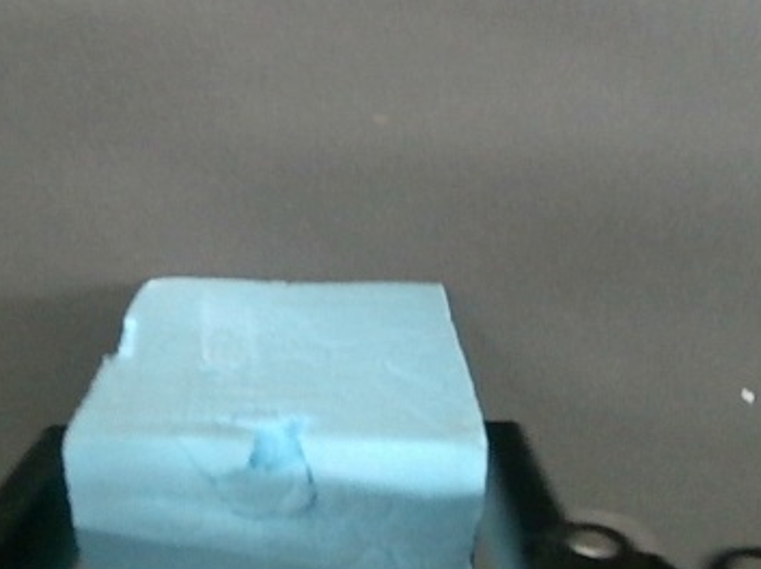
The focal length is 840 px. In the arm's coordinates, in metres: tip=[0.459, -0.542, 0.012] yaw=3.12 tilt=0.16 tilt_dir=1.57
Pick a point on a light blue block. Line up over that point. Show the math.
Light blue block: at (277, 479)
Spot straight below the gripper: (286, 491)
Gap right in the picture ≈ 0.001 m
Gap up in the picture ≈ 0.027 m
Picture right, in the arm's axes = (cos(yaw), sin(yaw)) = (cos(3.12), sin(3.12)) = (-1.000, 0.022)
Picture up, in the arm's axes = (-sin(yaw), cos(yaw)) = (-0.022, -1.000)
Move = gap right × picture right + gap up × picture up = 0.001 × (-1.000, 0.022) + 0.027 × (-0.022, -1.000) = (-0.002, -0.027) m
New position = tip + move = (0.459, -0.542) + (-0.002, -0.027) = (0.457, -0.569) m
Distance to move = √((-0.002)² + (-0.027)²) = 0.027 m
Lined up before moving (within 0.02 m)? 0.027 ≥ 0.02, so no
